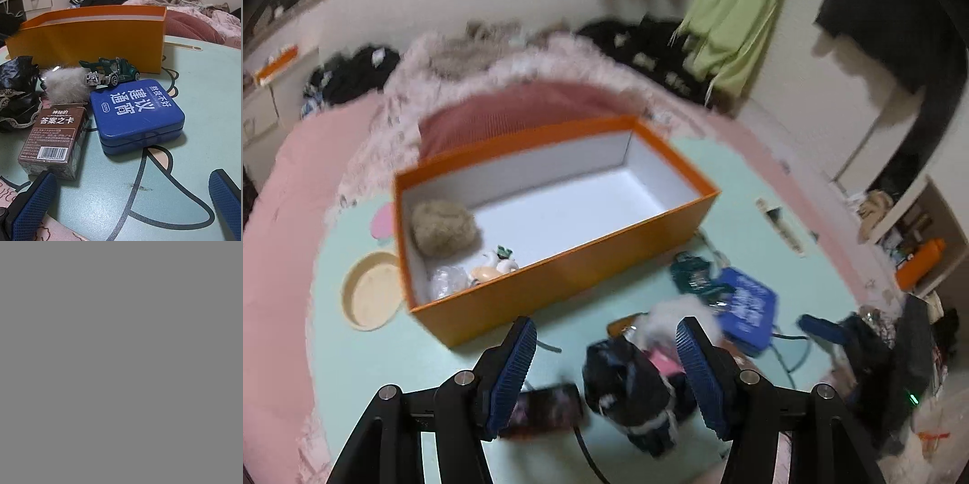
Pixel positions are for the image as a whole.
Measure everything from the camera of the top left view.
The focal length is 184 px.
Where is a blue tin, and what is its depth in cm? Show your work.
Position in the image: (137, 115)
Edge pixels: (96, 124), (177, 104)
Apparent size = √((177 - 96)² + (124 - 104)²) = 83 px
Actual size ≈ 6.4 cm
Distance from the camera = focal length · actual size / apparent size = 184 · 6.4 / 83 = 14.2 cm
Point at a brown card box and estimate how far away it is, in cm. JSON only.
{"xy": [55, 139], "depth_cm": 11.9}
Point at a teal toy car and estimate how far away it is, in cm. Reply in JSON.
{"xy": [111, 72], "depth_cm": 16.5}
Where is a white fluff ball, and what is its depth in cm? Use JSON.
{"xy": [67, 87], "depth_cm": 14.7}
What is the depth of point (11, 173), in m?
0.118
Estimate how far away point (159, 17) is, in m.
0.270
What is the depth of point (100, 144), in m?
0.141
